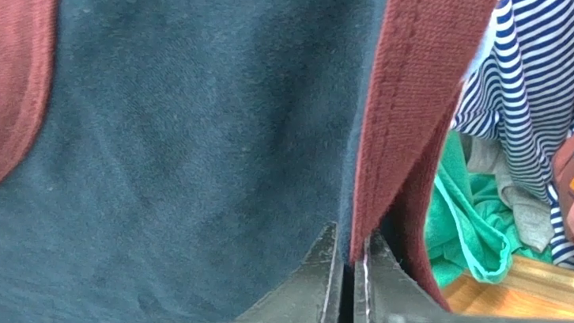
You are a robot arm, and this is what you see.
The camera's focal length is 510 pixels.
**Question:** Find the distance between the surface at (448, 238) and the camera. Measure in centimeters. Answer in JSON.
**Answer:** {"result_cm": 41.9}

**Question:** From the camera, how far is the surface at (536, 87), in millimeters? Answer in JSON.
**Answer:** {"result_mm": 323}

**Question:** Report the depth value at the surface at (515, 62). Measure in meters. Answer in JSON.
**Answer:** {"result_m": 0.283}

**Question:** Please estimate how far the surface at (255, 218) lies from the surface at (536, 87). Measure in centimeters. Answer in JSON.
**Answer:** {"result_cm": 24.9}

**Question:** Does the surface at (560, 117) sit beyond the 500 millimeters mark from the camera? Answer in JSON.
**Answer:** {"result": false}

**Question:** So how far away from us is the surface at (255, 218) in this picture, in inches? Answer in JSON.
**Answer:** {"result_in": 6.3}

